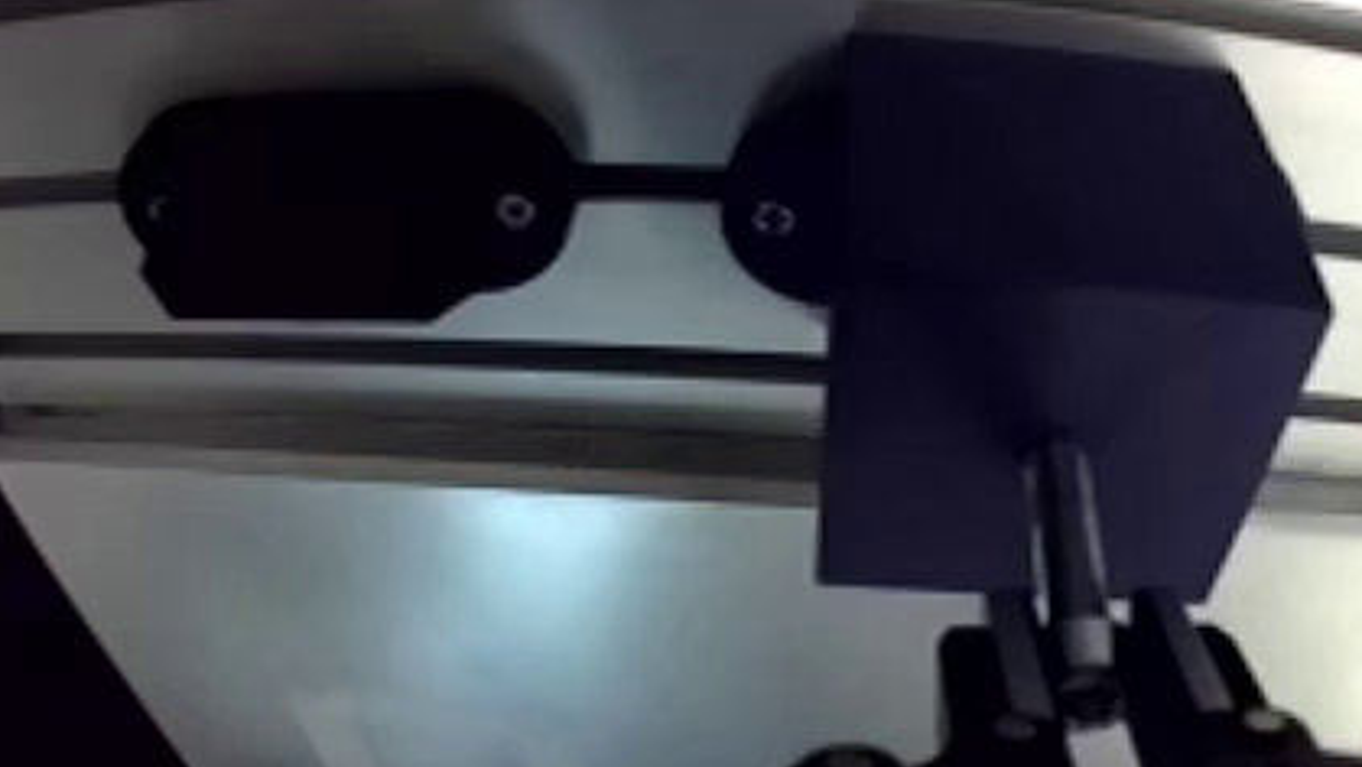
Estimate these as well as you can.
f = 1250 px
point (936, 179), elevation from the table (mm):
46
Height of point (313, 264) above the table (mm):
21
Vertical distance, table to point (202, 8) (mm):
0
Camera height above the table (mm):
211
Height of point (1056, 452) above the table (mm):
71
